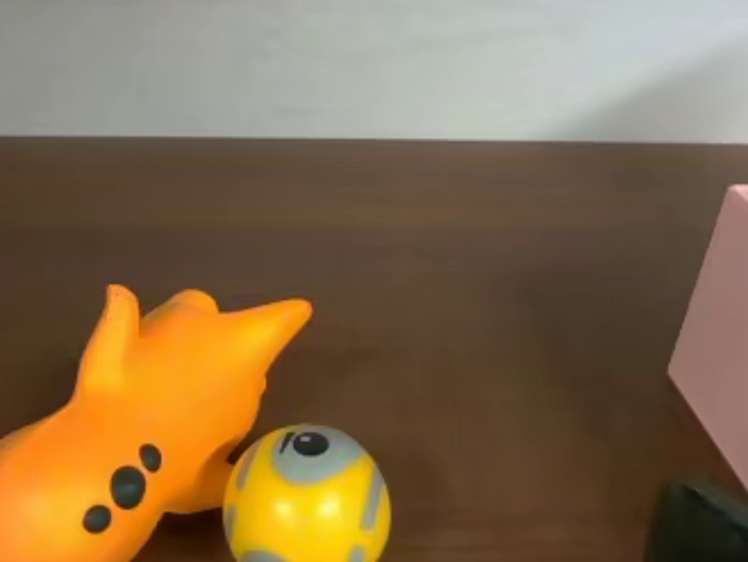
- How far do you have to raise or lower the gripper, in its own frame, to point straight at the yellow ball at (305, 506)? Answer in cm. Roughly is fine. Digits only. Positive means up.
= -10
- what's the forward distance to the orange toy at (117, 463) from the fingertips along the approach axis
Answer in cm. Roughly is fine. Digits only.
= 12
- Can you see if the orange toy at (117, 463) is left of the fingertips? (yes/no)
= yes
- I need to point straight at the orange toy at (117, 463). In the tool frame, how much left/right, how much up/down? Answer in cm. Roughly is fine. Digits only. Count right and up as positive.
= -6, -10
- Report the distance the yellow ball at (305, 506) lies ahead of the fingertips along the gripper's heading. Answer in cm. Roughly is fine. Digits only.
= 11
